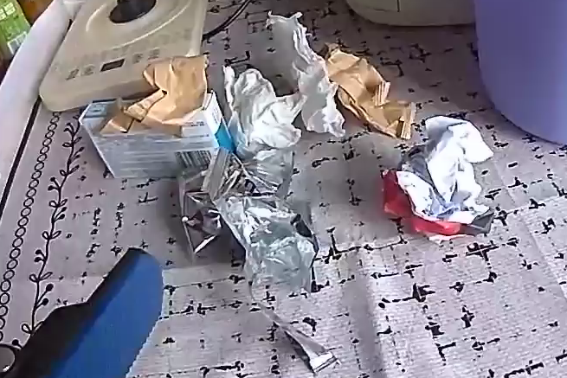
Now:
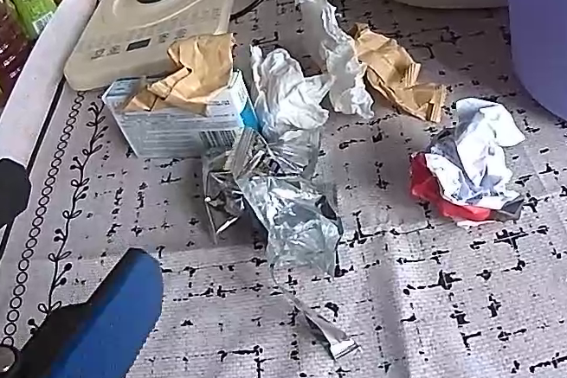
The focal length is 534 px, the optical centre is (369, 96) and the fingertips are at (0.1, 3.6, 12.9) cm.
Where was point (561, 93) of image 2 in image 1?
[528, 109]
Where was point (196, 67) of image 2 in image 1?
[171, 89]
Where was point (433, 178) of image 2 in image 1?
[405, 194]
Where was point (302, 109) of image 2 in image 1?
[275, 128]
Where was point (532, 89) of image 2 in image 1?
[500, 105]
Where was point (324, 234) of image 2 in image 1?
[300, 251]
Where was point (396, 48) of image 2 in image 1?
[365, 66]
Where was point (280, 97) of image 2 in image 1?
[253, 117]
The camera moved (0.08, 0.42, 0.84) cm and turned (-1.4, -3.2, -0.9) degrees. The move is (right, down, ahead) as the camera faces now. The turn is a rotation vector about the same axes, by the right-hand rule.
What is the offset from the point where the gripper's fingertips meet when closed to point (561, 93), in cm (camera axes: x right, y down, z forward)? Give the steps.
Match in image 1: (528, 109)
Lens distortion: small
Corrected for the turn = (528, 109) rotated by (1.4, 3.2, 0.9) degrees = (561, 99)
Shift in y = 99 - 93 = 6 px, too small to triangulate
Depth: about 34.0 cm
Right of the camera: about 12.8 cm
Down from the camera: about -0.2 cm
From the fingertips = (right, down, depth) - fingertips = (12.8, -0.2, 34.0) - (0.1, 3.6, 12.9) = (12.7, -3.8, 21.1) cm
Would closing now pinch that exact spot? no
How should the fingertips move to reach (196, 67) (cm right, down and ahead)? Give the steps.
Match in image 1: (171, 89)
Lens distortion: small
Corrected for the turn = (171, 89) rotated by (1.4, 3.2, 0.9) degrees = (204, 73)
Shift in x = 204 - 196 = 8 px, too small to triangulate
Depth: about 33.6 cm
Right of the camera: about -11.3 cm
Down from the camera: about -2.0 cm
From the fingertips = (right, down, depth) - fingertips = (-11.3, -2.0, 33.6) - (0.1, 3.6, 12.9) = (-11.4, -5.6, 20.7) cm
Would closing now pinch that exact spot? no
